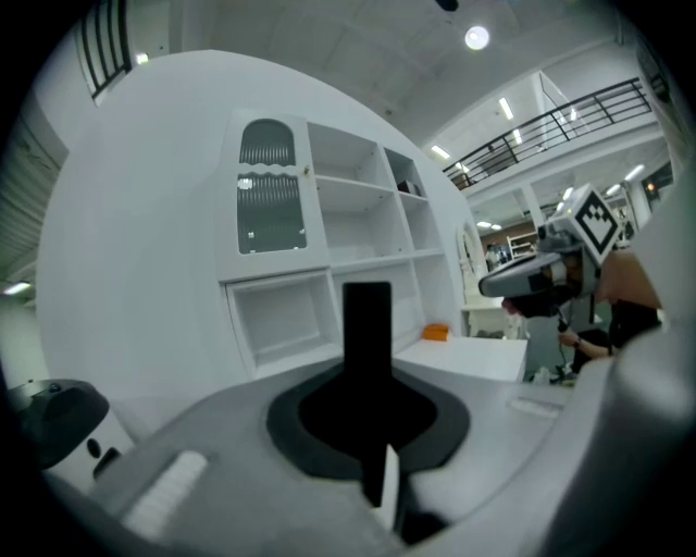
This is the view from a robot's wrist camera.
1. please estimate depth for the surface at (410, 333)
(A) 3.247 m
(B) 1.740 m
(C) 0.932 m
(C)
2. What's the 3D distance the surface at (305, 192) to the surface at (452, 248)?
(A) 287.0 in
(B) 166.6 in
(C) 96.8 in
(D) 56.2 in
(D)
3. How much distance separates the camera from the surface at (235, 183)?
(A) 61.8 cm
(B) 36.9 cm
(B)
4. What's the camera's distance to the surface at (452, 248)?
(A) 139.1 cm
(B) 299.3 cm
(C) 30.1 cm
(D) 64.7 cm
(A)
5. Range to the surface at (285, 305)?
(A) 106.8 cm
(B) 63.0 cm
(B)
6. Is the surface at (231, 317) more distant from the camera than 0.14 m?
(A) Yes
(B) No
(A)
